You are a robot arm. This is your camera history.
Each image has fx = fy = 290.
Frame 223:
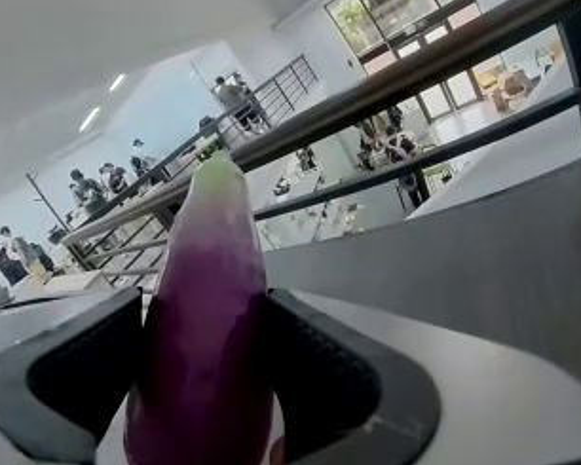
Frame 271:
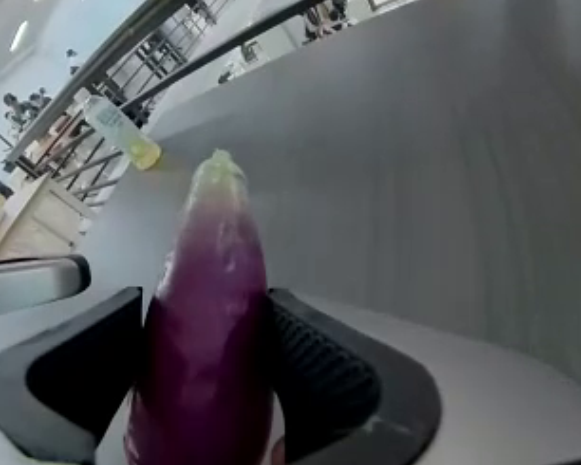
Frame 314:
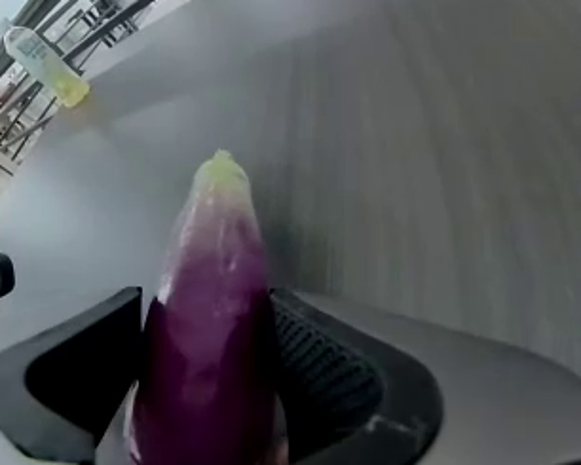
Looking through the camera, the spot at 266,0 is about 1 foot away.
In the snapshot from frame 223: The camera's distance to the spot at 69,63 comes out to 6 feet.
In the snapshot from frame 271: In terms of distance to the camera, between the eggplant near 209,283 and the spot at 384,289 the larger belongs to the spot at 384,289.
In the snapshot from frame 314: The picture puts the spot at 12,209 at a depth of 1 foot.
